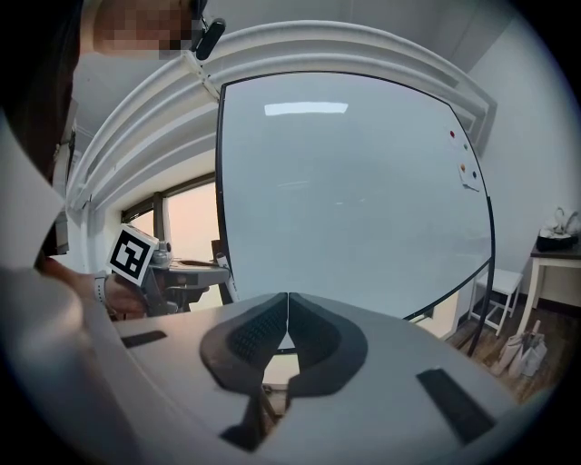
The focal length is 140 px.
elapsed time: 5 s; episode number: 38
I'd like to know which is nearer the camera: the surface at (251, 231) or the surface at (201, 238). the surface at (251, 231)
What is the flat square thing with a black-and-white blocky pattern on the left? It is a printed square marker tag, like those used for camera tracking.
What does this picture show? A fisheye view from a gripper shows its dark jaws in front of a big board in a room, with a person partly visible at the left.
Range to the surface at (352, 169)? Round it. about 32cm
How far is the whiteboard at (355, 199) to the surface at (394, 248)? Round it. about 17cm
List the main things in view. Gripper jaws, whiteboard, patterned tag, person's hand, window, table, stool, bags
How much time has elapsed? The elapsed time is 5 s.
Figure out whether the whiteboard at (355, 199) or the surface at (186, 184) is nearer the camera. the whiteboard at (355, 199)
